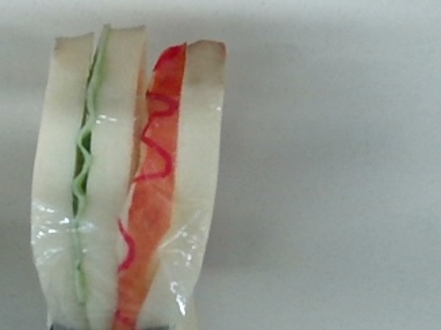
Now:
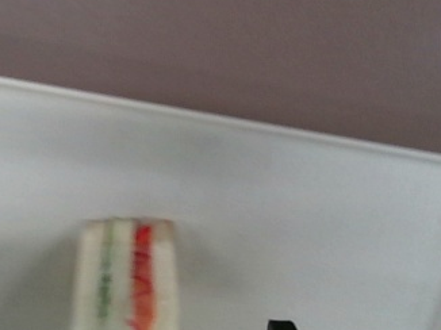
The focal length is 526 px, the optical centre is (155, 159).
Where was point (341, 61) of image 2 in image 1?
out of view
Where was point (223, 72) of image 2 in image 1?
out of view
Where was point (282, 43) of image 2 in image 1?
out of view
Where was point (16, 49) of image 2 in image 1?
out of view
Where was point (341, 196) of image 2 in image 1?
out of view
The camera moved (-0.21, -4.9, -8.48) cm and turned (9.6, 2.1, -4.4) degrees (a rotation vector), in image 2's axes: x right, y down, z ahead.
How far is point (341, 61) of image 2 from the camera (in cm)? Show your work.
Same point in image 1: out of view, so can't triangulate
Depth ≈ 28.2 cm
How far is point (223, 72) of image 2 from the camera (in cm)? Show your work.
Same point in image 1: out of view, so can't triangulate
Depth ≈ 27.7 cm
